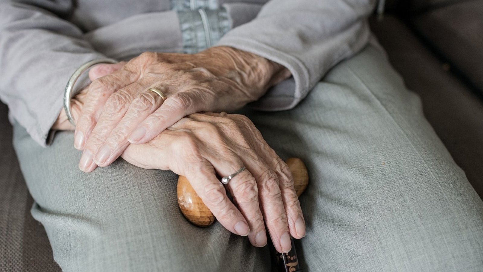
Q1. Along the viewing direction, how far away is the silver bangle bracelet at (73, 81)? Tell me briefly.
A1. About 42.2 cm from the camera.

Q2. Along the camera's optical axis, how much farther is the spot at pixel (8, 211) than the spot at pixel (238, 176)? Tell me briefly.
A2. by 10.9 cm

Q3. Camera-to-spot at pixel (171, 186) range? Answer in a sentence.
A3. The spot at pixel (171, 186) sits about 39.7 cm away.

